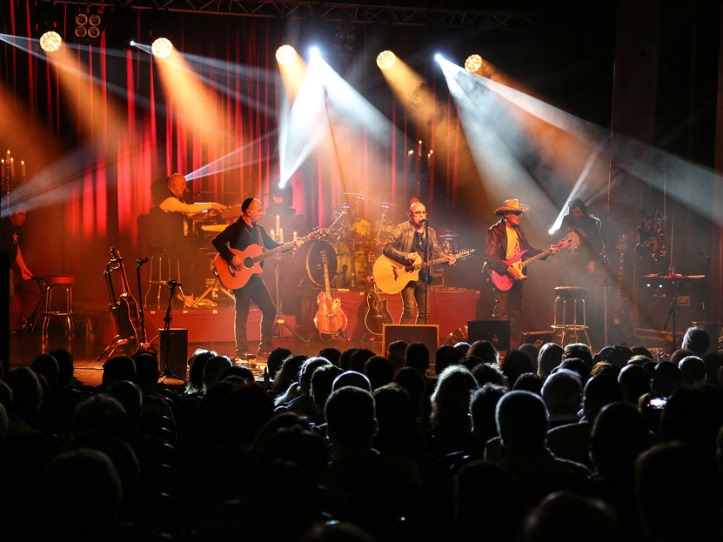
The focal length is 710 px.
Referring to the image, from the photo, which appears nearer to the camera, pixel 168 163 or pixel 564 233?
pixel 564 233

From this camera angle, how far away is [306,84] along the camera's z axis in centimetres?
1461

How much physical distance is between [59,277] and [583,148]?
358 inches

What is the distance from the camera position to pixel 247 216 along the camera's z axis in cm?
873

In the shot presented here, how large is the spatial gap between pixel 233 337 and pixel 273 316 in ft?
7.25

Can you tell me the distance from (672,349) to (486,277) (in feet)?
8.70

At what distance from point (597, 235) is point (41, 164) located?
1002 centimetres

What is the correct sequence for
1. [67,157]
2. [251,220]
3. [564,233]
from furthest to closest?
1. [67,157]
2. [564,233]
3. [251,220]

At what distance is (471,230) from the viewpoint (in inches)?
582

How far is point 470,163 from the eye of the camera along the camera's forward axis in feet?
48.9

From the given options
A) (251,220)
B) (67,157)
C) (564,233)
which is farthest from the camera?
(67,157)

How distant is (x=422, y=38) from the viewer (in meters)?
14.6

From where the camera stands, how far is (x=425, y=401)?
4.21m

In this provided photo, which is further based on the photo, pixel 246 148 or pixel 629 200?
pixel 246 148

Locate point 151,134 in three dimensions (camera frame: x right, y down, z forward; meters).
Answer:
(-4.11, -2.68, 13.87)

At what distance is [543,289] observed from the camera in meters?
12.2

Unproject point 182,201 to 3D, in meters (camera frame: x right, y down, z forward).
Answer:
(-3.04, -1.18, 11.99)

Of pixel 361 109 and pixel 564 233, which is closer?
pixel 564 233

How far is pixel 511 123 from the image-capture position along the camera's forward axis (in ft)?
46.0

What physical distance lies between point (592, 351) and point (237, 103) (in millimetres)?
8521

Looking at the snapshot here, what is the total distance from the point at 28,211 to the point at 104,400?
11.4 metres

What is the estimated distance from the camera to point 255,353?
9707 mm

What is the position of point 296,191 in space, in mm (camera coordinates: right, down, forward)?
(-1368, -1659, 14885)
